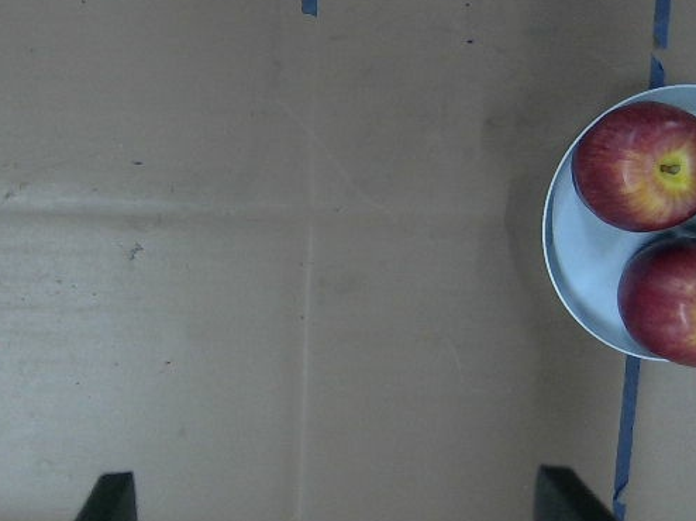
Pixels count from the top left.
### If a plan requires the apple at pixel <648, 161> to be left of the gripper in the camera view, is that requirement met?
No

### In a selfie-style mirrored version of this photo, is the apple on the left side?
Yes

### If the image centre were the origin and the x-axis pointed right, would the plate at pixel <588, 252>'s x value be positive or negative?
Positive

